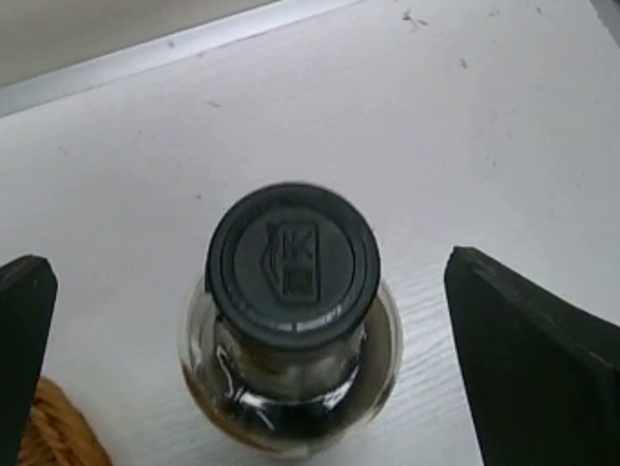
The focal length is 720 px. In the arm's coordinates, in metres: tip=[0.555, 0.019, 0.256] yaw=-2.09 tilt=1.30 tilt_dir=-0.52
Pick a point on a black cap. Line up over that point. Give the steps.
Black cap: pixel (292, 262)
Spot straight below the gripper: (247, 269)
Error right in the picture ≈ 0.010 m
Error up in the picture ≈ -0.007 m
Picture right, in the arm's axes = (cos(yaw), sin(yaw)) = (cos(-2.09), sin(-2.09)) = (-0.496, -0.868)
Picture up, in the arm's axes = (-sin(yaw), cos(yaw)) = (0.868, -0.496)
Move = error right * picture right + error up * picture up = 0.010 * (-0.496, -0.868) + (-0.007) * (0.868, -0.496) = (-0.011, -0.005) m
Target = tip + move = (0.555, 0.019) + (-0.011, -0.005) = (0.544, 0.014) m
Distance to move = sqrt((-0.011)^2 + (-0.005)^2) = 0.012 m
Lined up before moving (within 0.02 m)? 0.012 < 0.02, so yes
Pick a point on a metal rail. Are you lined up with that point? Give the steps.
Metal rail: pixel (232, 35)
Spot straight below the gripper: (247, 269)
Error right in the picture ≈ -0.023 m
Error up in the picture ≈ 0.218 m
Picture right, in the arm's axes = (cos(yaw), sin(yaw)) = (cos(-2.09), sin(-2.09)) = (-0.496, -0.868)
Picture up, in the arm's axes = (-sin(yaw), cos(yaw)) = (0.868, -0.496)
Move = error right * picture right + error up * picture up = -0.023 * (-0.496, -0.868) + 0.218 * (0.868, -0.496) = (0.201, -0.088) m
Target = tip + move = (0.555, 0.019) + (0.201, -0.088) = (0.756, -0.069) m
Distance to move = sqrt(0.201^2 + (-0.088)^2) = 0.219 m
Lined up (within 0.02 m)? 0.219 >= 0.02, so no
